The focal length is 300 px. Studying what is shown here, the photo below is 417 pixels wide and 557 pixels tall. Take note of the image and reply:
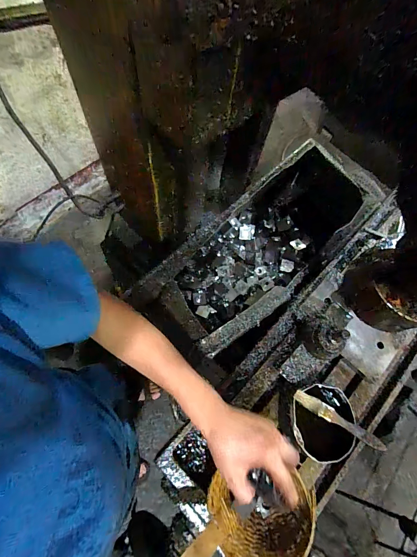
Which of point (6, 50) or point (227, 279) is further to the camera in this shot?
point (6, 50)

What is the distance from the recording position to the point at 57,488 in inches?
10.19

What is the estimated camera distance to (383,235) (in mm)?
619

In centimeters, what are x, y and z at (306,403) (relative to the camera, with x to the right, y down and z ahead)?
(15.0, 19.1, 45.7)

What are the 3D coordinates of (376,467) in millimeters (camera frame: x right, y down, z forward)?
(738, 830, 1311)

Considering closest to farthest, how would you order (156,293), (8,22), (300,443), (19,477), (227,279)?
(19,477), (300,443), (156,293), (227,279), (8,22)

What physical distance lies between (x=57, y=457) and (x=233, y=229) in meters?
0.519

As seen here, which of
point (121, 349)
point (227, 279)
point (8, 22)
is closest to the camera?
point (121, 349)

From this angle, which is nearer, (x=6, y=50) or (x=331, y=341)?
(x=331, y=341)

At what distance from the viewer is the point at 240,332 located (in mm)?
529

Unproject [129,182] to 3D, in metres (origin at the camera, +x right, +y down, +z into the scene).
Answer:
(-0.162, -0.196, 0.610)

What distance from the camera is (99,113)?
0.453 meters

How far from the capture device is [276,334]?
557 mm

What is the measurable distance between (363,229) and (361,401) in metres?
0.340

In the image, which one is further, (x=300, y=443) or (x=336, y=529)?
(x=336, y=529)

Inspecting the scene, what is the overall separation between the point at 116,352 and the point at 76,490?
6.04 inches

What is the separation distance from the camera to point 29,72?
952 mm

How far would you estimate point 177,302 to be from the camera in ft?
1.751

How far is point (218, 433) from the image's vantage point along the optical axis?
344 millimetres

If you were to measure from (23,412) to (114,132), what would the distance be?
42.4 cm

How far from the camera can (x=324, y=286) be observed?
0.566 meters

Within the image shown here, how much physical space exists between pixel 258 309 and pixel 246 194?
238 millimetres

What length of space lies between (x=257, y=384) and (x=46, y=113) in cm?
118.0
